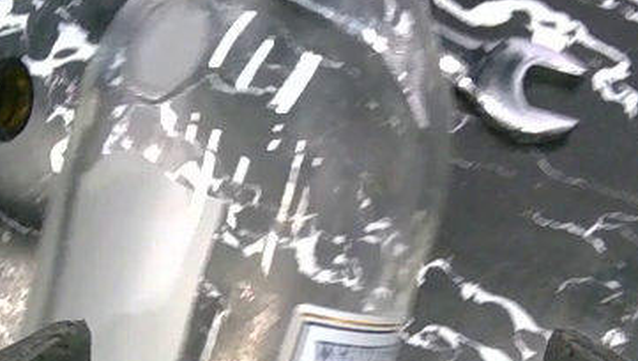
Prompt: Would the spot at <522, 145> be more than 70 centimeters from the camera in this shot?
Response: no

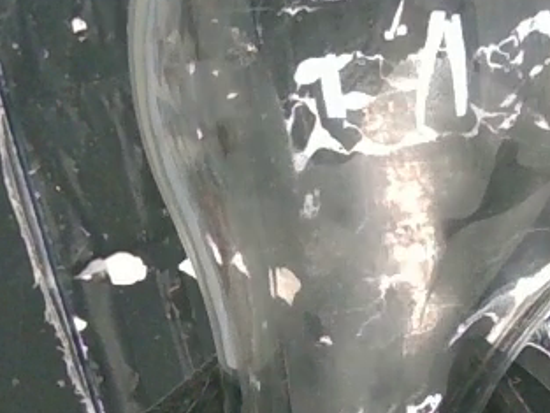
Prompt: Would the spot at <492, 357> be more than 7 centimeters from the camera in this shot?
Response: yes

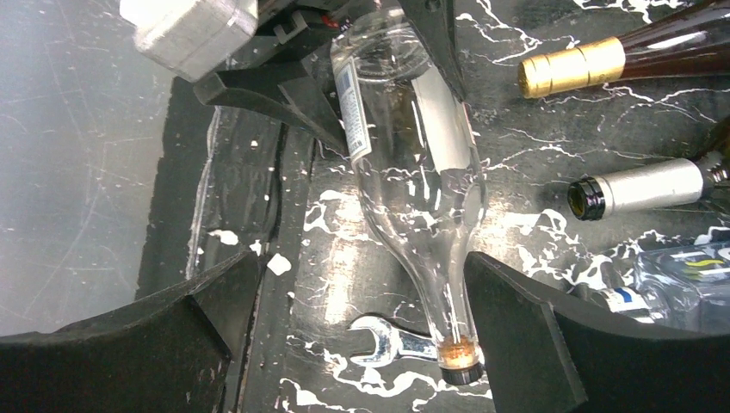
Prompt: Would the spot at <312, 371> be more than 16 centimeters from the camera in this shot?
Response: yes

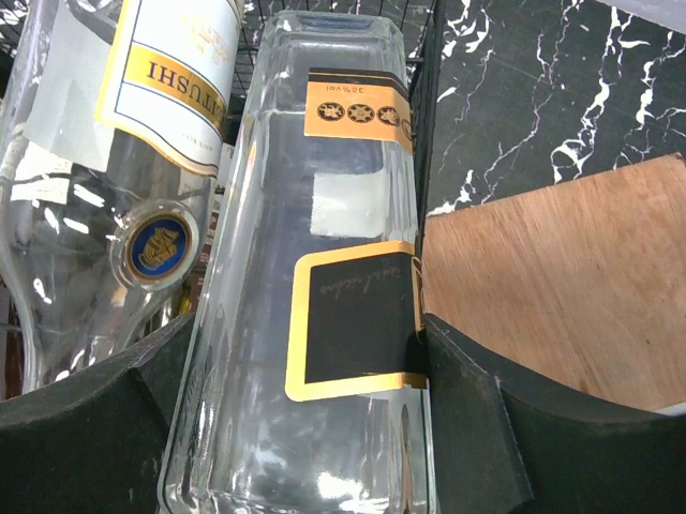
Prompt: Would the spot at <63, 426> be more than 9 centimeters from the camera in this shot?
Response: no

